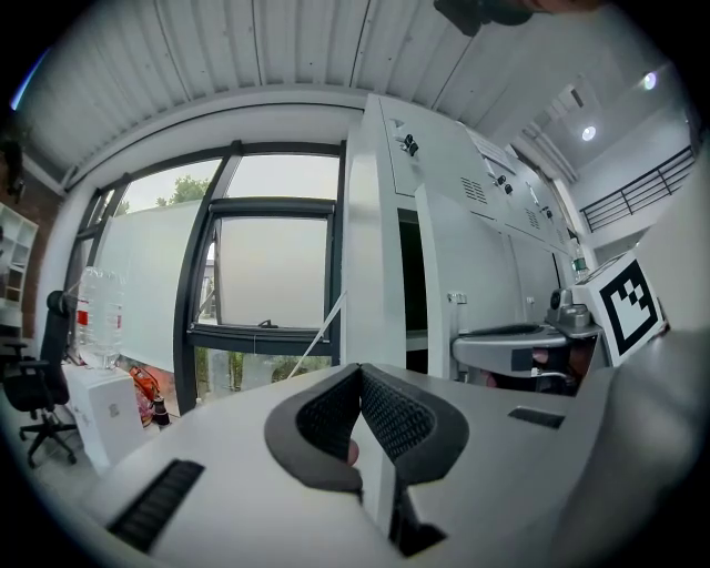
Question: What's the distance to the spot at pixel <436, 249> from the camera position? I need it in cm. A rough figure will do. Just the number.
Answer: 17

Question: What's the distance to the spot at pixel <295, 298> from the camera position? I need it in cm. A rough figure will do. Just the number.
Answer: 101

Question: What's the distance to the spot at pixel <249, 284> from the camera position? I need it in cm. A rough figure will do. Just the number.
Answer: 98

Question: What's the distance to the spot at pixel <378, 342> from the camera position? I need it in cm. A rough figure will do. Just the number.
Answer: 22

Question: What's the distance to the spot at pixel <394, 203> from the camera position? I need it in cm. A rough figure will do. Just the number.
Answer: 25

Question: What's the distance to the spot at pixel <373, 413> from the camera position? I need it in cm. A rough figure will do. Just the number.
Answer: 8

